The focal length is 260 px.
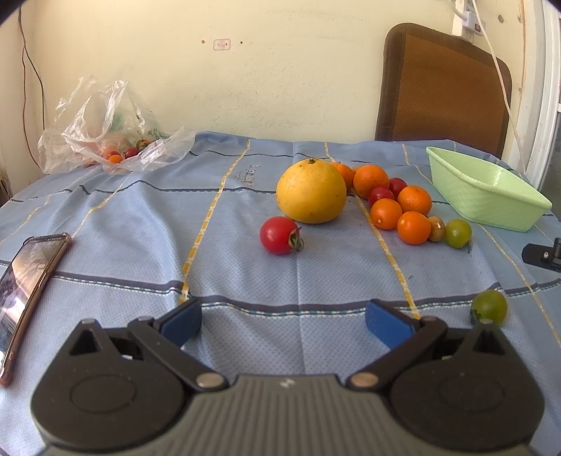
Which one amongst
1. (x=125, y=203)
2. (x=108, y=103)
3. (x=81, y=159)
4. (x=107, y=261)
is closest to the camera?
(x=107, y=261)

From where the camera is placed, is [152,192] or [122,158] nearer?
[152,192]

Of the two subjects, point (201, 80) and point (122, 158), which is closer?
point (122, 158)

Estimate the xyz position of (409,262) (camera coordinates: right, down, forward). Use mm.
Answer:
(99, 17, 194)

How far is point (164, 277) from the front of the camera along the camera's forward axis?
0.553 feet

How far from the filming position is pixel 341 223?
238 millimetres

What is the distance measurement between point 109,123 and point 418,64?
56.6 cm

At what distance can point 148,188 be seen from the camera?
0.275 metres

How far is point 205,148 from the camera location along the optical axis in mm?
453

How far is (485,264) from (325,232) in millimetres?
150

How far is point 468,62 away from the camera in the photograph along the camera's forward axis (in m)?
0.362

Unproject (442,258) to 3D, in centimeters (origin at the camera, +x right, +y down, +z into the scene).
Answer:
(13.5, 1.5, 19.9)

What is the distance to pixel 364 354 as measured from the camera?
130 millimetres

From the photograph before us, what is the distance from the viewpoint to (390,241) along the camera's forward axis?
21.7cm

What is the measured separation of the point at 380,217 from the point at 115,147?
19.21 inches

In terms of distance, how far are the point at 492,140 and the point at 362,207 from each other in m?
0.533

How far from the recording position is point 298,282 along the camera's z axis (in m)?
0.174

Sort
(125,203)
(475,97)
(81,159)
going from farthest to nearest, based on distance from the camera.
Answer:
1. (475,97)
2. (81,159)
3. (125,203)

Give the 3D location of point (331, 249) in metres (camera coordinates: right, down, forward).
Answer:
(0.035, 0.006, 0.205)

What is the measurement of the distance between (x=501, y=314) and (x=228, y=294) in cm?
18.2

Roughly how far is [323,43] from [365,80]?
114mm

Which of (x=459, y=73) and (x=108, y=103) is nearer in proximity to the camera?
(x=108, y=103)

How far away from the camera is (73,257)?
0.177 m
